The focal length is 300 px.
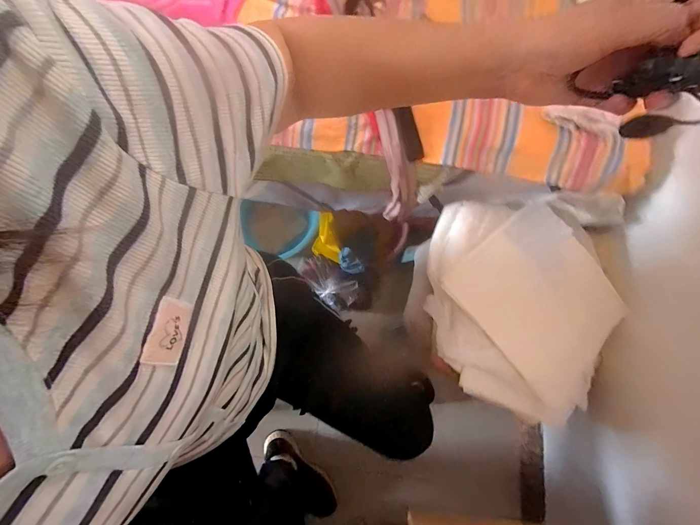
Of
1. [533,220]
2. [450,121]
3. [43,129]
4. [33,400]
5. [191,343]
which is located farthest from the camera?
[533,220]

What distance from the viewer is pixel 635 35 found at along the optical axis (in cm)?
19.5

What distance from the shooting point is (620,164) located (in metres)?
0.509

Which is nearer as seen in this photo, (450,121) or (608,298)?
(450,121)

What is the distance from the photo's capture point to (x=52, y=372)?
0.505 feet

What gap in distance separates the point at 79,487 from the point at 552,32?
42.8cm

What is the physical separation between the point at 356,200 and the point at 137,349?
544 millimetres

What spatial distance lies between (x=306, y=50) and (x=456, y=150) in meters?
0.331

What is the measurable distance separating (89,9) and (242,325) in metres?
0.267

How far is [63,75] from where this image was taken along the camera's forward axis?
12.4 cm

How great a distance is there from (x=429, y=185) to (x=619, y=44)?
35.8 centimetres

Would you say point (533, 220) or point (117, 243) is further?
point (533, 220)

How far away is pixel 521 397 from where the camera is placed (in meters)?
0.494

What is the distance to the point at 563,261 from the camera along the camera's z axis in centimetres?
57.5

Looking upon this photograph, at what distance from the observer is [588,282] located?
577 mm

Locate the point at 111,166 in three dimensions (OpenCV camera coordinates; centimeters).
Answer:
(-11.6, -4.7, 14.3)

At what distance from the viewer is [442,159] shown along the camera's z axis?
0.521 meters

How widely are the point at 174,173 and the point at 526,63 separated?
271 millimetres

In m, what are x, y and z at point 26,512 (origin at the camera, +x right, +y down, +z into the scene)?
(-0.180, 0.139, 0.165)

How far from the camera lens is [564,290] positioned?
0.570 metres

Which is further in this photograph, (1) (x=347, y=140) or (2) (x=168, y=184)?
(1) (x=347, y=140)

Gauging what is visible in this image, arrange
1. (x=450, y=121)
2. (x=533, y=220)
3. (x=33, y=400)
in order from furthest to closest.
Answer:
1. (x=533, y=220)
2. (x=450, y=121)
3. (x=33, y=400)

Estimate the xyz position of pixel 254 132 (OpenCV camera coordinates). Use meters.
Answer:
(-0.078, -0.106, 0.242)
